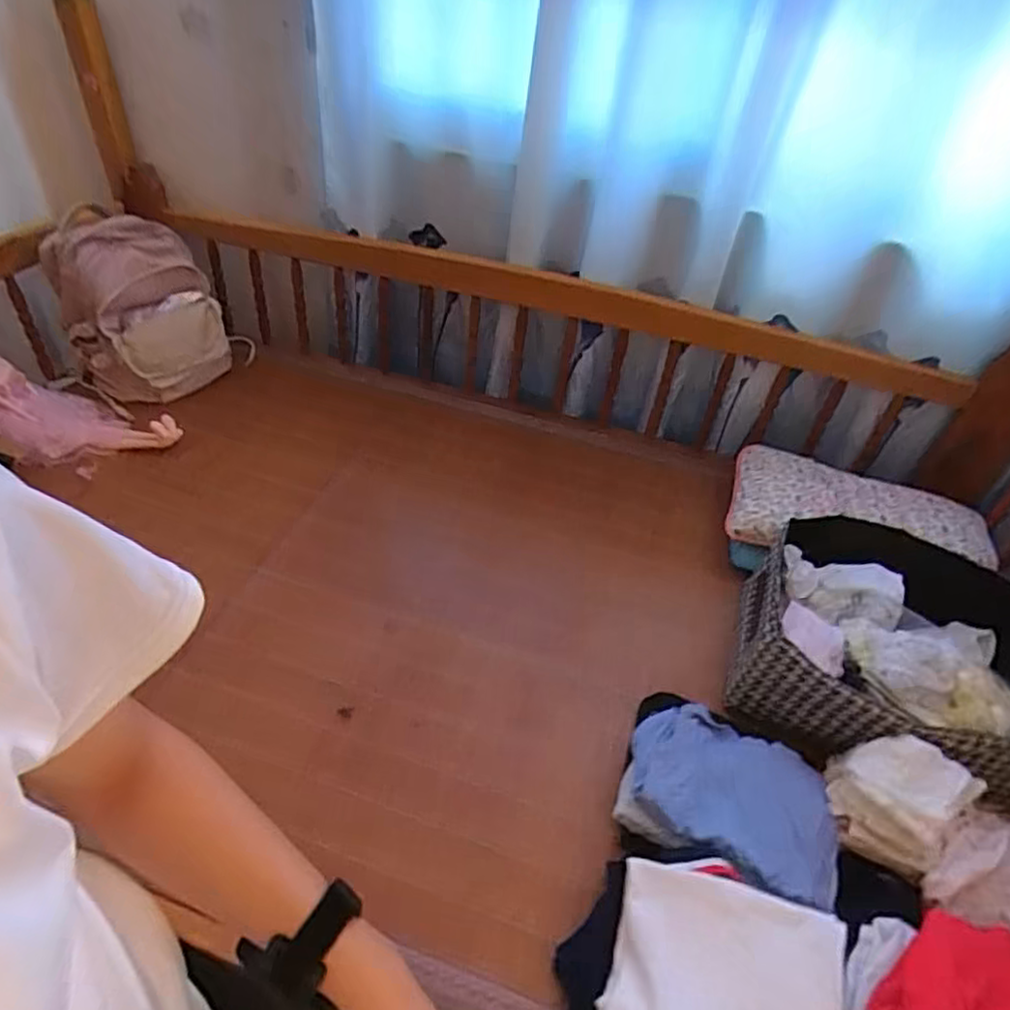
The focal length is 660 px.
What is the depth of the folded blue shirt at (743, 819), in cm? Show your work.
Edge pixels: (629, 753), (839, 845)
Actual span ~ 29.6 cm
Span in pixels = sqrt((839 - 629)**2 + (845 - 753)**2) = 229 px
Depth = focal length * actual span / span in pixels = 660 * 29.6 / 229 = 85.3 cm
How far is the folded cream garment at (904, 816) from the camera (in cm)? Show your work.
Edge pixels: (826, 766), (941, 848)
Actual span ~ 18.0 cm
Span in pixels = sqrt((941 - 826)**2 + (848 - 766)**2) = 141 px
Depth = focal length * actual span / span in pixels = 660 * 18.0 / 141 = 84.3 cm
